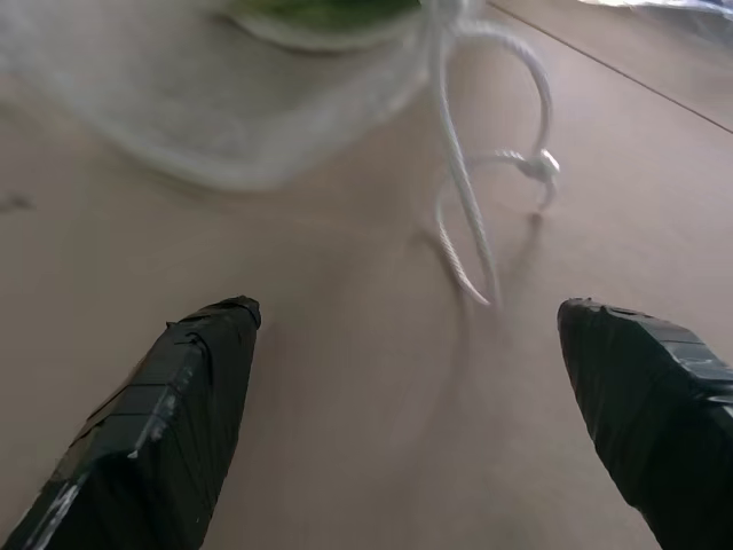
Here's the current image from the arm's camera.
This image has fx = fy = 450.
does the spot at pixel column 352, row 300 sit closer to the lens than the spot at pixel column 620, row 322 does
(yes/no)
No
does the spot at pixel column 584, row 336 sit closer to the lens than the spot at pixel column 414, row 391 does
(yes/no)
Yes
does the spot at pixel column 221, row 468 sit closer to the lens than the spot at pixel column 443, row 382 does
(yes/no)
Yes
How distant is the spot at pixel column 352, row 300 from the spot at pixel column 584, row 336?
0.069m
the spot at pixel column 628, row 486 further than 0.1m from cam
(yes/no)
No
